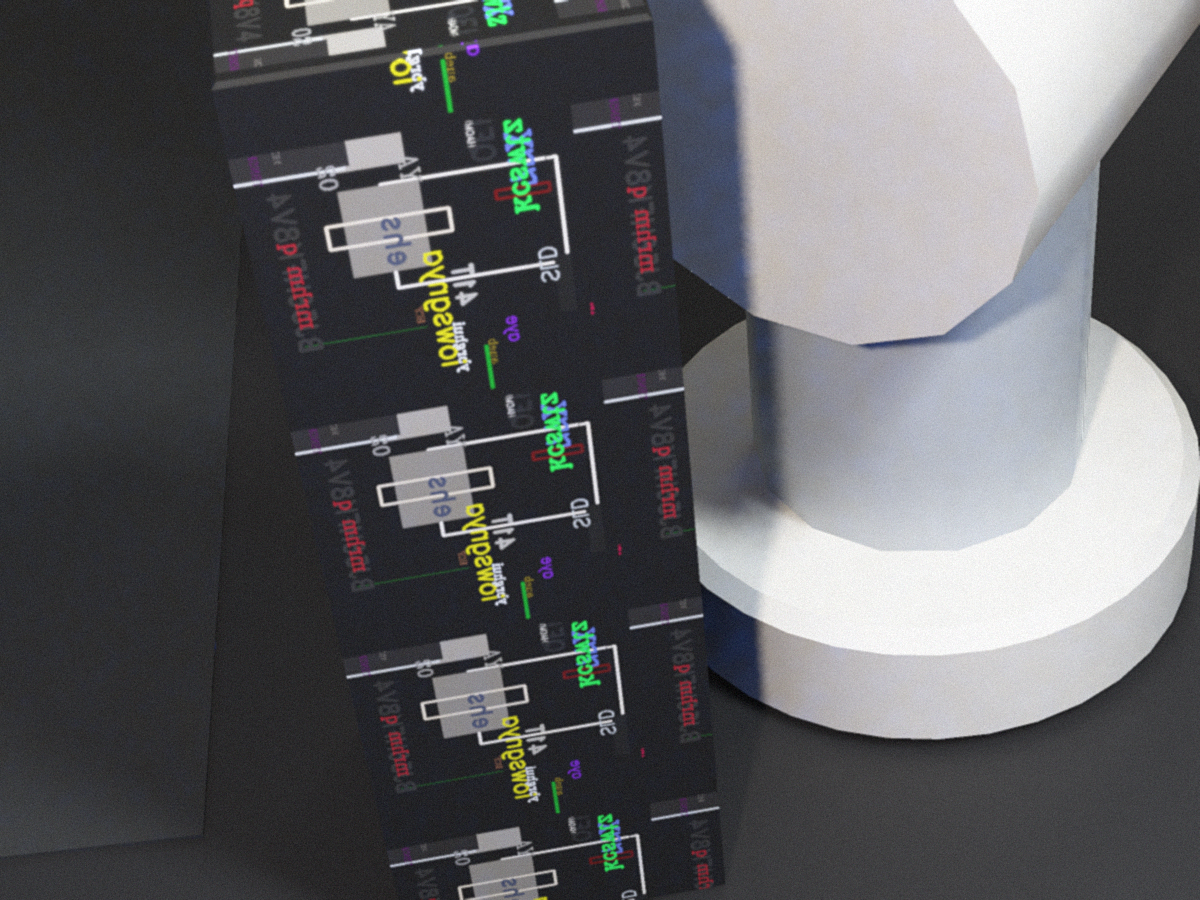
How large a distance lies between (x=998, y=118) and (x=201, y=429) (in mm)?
281

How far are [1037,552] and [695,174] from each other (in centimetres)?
12.4

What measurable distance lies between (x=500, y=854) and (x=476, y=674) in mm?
54

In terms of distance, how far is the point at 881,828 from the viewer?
20.79 inches

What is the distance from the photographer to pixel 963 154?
0.436 meters

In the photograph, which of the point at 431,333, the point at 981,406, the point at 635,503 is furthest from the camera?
the point at 981,406

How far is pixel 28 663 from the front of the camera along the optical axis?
1.918ft

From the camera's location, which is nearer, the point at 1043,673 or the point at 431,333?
the point at 431,333

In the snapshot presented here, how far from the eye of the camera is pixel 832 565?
538 mm

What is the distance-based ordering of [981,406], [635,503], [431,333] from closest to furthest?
[431,333], [635,503], [981,406]

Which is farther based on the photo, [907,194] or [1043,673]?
[1043,673]

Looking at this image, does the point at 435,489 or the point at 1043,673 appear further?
the point at 1043,673

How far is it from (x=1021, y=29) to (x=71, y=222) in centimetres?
36.7

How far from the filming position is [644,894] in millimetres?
518

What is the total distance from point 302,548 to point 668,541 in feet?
0.588

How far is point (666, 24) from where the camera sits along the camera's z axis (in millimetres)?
454

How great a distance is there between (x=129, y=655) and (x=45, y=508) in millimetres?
60

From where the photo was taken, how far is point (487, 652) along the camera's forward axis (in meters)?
0.462

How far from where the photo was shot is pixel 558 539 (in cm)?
44.5

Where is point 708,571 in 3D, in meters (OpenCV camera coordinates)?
(0.024, 0.027, 0.543)

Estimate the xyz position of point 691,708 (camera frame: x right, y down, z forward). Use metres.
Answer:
(0.018, 0.050, 0.481)

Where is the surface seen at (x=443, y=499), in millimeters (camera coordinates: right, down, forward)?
(-28, 9, 435)

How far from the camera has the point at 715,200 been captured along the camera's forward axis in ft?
1.560
